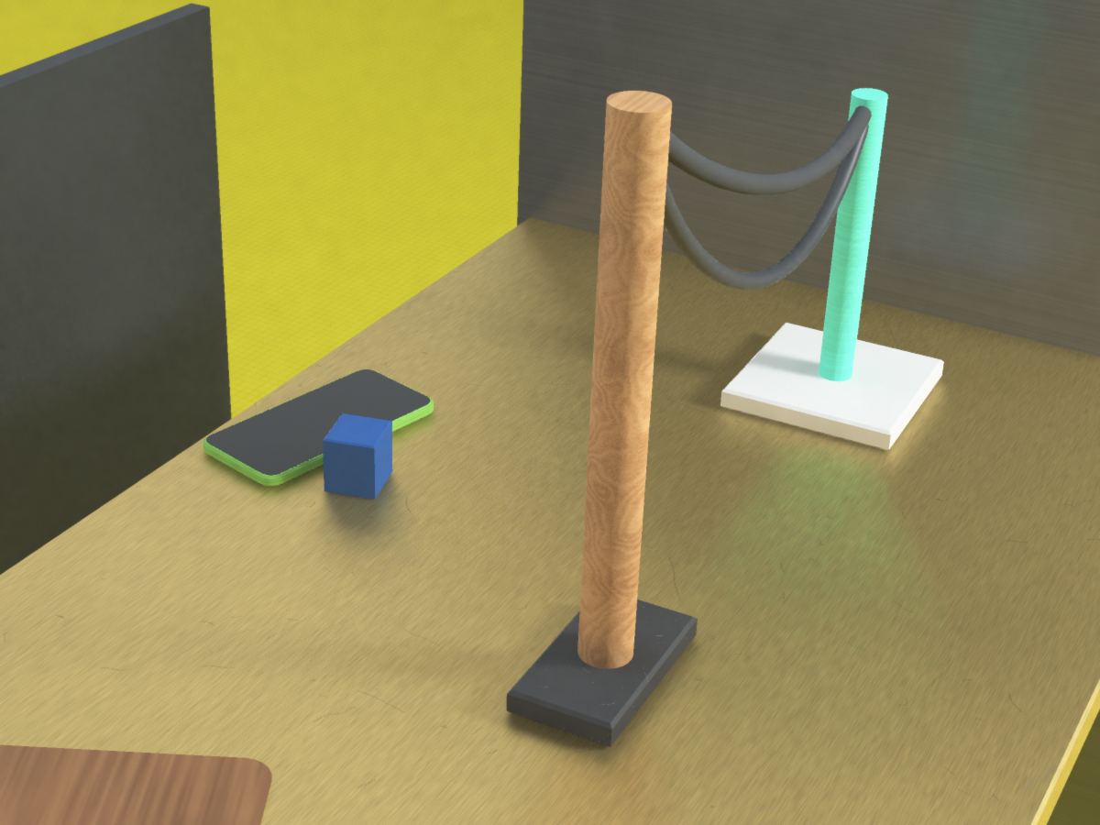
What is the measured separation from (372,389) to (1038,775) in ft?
1.72

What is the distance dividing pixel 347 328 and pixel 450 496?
5.438ft

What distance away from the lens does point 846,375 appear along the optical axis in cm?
127.3

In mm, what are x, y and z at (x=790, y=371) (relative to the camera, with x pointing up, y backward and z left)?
(28, -1284, -166)

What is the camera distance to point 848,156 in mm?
1179

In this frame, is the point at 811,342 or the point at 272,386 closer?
the point at 811,342

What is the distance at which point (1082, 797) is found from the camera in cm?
152.0

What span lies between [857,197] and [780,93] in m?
0.21

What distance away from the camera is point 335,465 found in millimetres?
1139

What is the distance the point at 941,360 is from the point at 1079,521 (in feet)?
0.64

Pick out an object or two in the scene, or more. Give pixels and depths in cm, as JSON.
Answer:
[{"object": "block", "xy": [357, 456], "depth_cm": 113.2}]

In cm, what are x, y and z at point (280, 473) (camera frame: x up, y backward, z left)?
(-3.8, -115.4, 16.7)

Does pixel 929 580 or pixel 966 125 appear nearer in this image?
pixel 929 580

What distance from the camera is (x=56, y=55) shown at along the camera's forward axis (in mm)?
1510

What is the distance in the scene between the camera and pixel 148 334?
5.534 ft

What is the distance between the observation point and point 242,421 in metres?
1.21

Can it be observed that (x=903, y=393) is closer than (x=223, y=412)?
Yes

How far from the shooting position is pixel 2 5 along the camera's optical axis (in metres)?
4.14
